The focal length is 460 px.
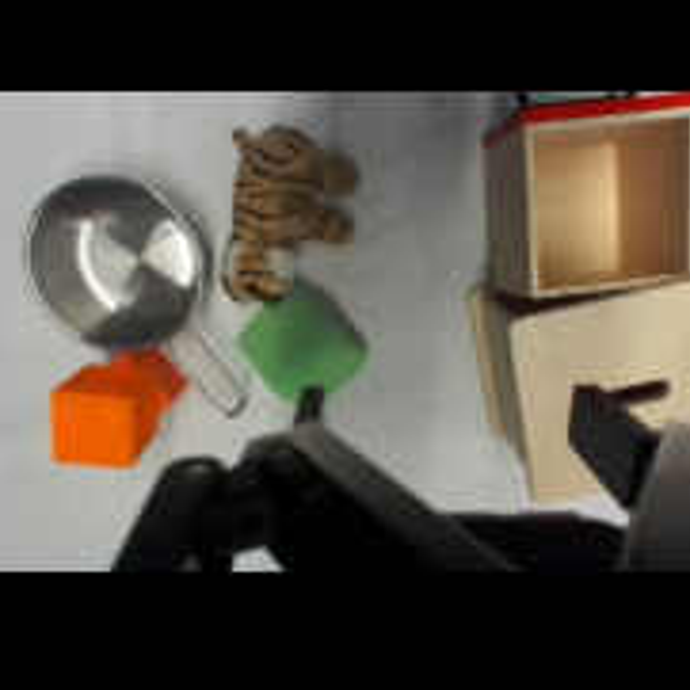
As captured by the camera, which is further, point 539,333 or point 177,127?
point 177,127

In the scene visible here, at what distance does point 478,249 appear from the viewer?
0.405 meters

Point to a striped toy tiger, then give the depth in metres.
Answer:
(284, 200), 0.330 metres

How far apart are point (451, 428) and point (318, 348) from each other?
16.7cm

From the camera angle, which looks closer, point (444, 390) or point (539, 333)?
point (539, 333)

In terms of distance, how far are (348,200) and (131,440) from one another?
0.255 m

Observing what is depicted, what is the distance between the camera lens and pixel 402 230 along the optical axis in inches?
15.71

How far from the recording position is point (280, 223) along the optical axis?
0.332 m

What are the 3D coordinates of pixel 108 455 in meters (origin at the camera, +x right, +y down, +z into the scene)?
(-0.174, 0.081, 0.345)

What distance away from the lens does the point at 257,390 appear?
439 mm

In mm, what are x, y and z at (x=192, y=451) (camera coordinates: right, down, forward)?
(-149, 105, 456)

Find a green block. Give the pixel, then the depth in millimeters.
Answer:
(299, 341), 386 millimeters

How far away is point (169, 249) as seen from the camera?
40.0cm

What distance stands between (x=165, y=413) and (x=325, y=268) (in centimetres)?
20.7

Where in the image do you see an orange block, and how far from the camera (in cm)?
[108,417], 33.6 cm

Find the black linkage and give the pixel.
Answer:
(367, 505)

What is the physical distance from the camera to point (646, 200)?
346 millimetres

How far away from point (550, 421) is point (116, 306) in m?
0.371

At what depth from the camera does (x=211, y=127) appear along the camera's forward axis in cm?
37.2

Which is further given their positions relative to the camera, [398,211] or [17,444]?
[17,444]

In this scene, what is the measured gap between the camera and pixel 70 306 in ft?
1.262
